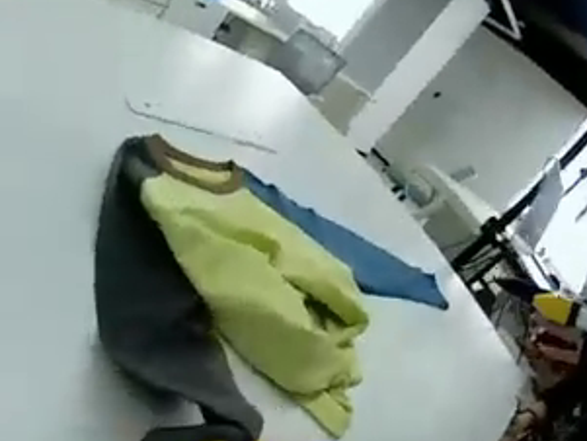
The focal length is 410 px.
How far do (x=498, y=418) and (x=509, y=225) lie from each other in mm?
673

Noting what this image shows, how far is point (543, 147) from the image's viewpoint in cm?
435.0

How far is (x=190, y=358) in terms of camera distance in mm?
262

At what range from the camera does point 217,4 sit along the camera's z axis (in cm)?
234.0

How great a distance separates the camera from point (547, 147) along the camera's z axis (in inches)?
170.41

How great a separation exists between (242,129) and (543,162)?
4880mm

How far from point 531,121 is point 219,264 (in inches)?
208.81

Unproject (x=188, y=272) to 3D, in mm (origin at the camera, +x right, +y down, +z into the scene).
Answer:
(-83, 40, 315)

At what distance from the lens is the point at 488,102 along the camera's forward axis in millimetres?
4744

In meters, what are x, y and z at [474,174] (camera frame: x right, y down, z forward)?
(1.586, -0.429, 3.329)

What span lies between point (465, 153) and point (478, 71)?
115.5 centimetres

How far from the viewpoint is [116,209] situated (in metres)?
0.329

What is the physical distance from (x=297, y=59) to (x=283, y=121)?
215.9 centimetres

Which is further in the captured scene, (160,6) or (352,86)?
(352,86)

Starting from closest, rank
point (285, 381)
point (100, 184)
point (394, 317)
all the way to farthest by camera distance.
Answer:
point (285, 381), point (100, 184), point (394, 317)

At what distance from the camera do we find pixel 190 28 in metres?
2.348

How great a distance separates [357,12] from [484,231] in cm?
505.1

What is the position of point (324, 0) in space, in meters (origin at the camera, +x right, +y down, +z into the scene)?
(0.562, -3.266, 5.495)

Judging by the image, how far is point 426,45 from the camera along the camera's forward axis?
416.6 cm

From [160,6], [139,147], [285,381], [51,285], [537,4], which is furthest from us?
[537,4]

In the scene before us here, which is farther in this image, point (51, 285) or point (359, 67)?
point (359, 67)

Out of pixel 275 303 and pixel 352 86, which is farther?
pixel 352 86

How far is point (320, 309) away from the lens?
391mm
